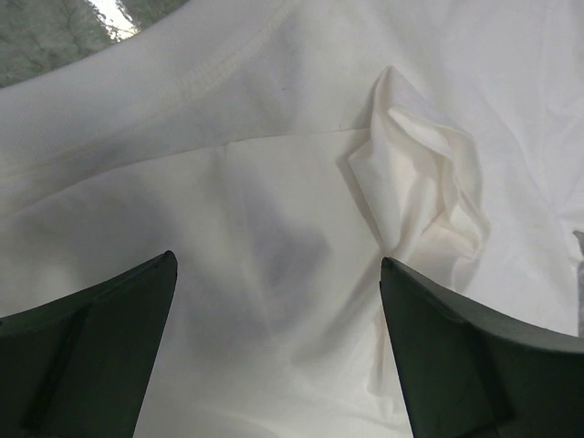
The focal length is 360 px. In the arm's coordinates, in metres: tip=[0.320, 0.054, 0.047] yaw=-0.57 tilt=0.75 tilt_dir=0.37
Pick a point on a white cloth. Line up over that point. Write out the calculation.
White cloth: at (278, 224)
Going straight down, the gripper lands at: (248, 240)
Error right in the picture ≈ 0.016 m
Error up in the picture ≈ 0.007 m
Picture right, in the arm's axes = (cos(yaw), sin(yaw)) = (cos(-0.57), sin(-0.57)) = (0.842, -0.540)
Picture up, in the arm's axes = (-sin(yaw), cos(yaw)) = (0.540, 0.842)
Move = error right × picture right + error up × picture up = 0.016 × (0.842, -0.540) + 0.007 × (0.540, 0.842) = (0.017, -0.003) m
Target = tip + move = (0.320, 0.054) + (0.017, -0.003) = (0.337, 0.051) m
Distance to move = √(0.017² + (-0.003)²) = 0.017 m
Lined up to begin with (within 0.02 m)? 0.017 < 0.02, so yes
